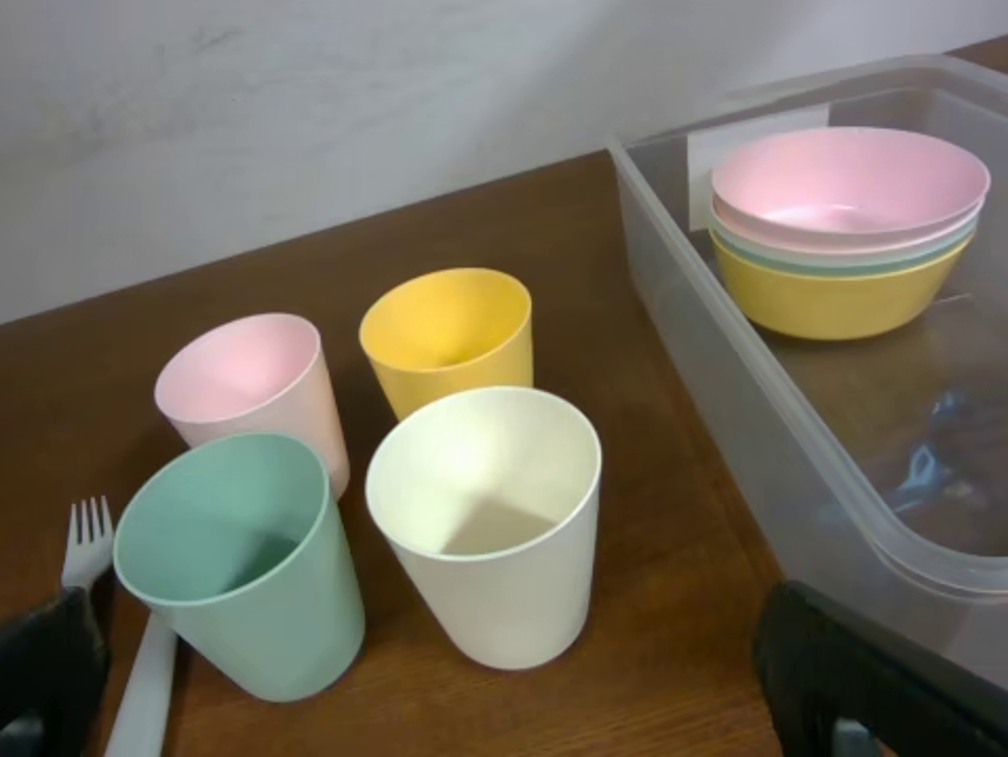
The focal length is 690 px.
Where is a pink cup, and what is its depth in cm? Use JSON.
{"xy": [245, 384], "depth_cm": 34.0}
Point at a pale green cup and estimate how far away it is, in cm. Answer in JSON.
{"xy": [235, 566], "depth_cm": 29.0}
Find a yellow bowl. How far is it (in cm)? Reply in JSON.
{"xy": [806, 306], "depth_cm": 32.7}
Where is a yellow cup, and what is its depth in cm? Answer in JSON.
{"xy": [446, 327], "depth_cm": 33.6}
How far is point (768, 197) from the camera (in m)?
0.38
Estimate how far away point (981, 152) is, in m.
0.34
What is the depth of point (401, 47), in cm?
53.4
